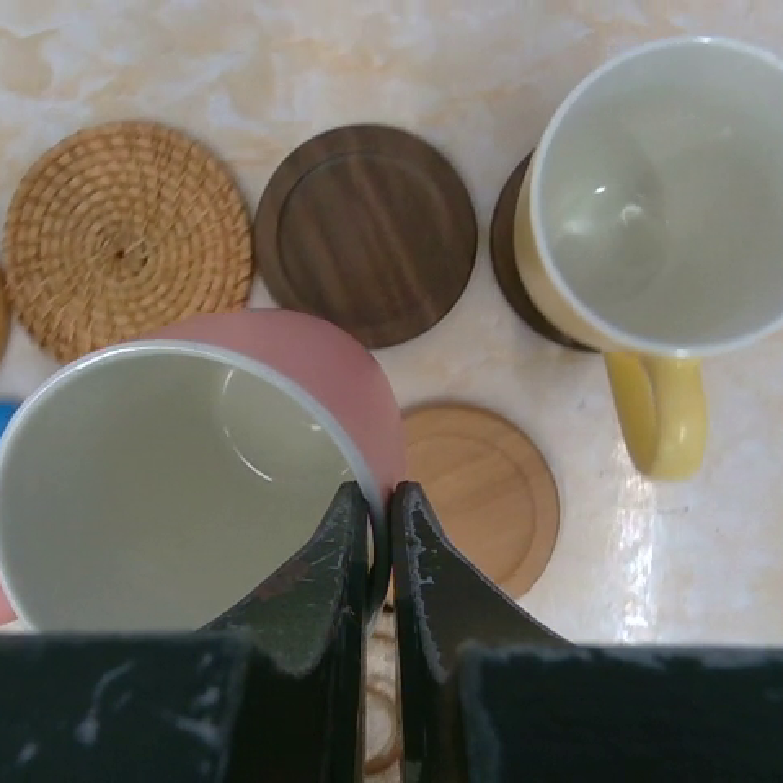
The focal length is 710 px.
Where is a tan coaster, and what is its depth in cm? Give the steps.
Position in the image: (126, 221)
Endpoints: (7, 266), (239, 195)
Apparent size = √((239 - 7)² + (266 - 195)²) = 243 px
Real size ≈ 10.4 cm
Distance from the camera = focal length × real size / apparent size = 710 × 10.4 / 243 = 30.4 cm
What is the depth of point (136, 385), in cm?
16.1
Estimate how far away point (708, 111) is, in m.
0.204
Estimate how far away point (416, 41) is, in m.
0.284
